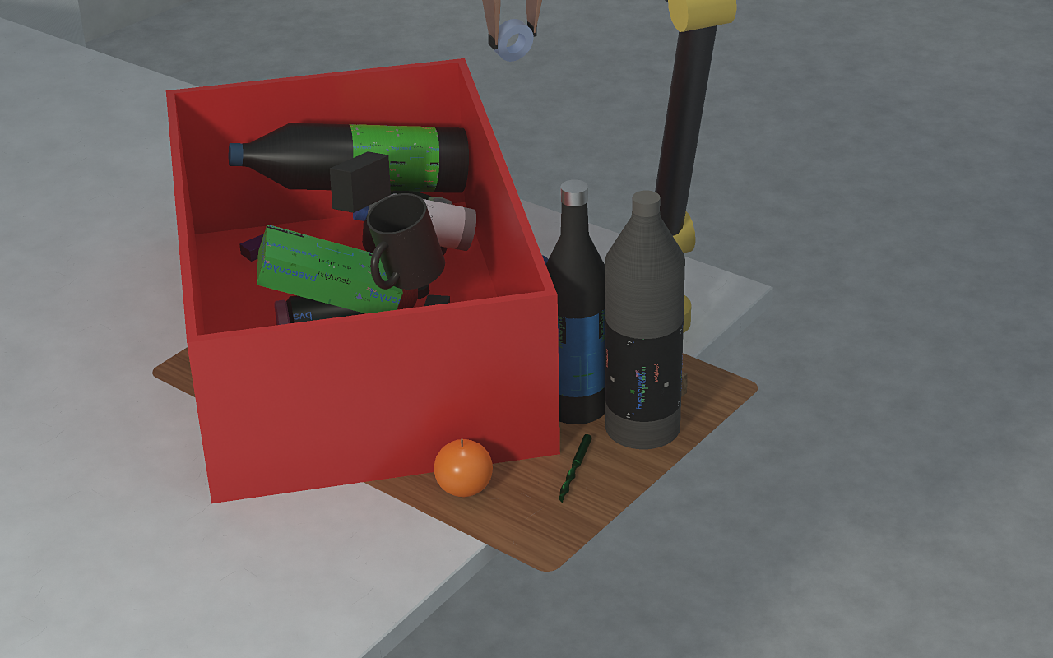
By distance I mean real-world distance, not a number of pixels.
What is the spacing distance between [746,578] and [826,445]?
0.418m

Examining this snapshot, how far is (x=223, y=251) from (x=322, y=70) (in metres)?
2.474

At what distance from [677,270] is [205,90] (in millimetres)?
764

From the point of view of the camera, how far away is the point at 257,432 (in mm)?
2040

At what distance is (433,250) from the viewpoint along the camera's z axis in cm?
220.4

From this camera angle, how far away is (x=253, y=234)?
2556mm

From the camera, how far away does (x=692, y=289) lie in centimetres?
242.3

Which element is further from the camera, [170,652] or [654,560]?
[654,560]

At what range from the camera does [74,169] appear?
2729 millimetres

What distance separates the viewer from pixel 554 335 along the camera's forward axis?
204.7 cm

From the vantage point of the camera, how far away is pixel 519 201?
85.99 inches

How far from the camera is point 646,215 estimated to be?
2.001 m

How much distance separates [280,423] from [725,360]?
1867 millimetres

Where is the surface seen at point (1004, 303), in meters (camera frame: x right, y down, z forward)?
(1.011, -0.053, 3.928)

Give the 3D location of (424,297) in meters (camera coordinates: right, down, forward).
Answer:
(-0.133, -0.041, 2.416)

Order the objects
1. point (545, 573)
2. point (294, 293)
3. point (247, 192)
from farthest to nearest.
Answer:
point (545, 573) > point (247, 192) > point (294, 293)

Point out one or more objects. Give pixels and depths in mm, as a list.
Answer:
- box (322, 271): 2203 mm

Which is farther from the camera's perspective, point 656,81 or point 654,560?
point 656,81
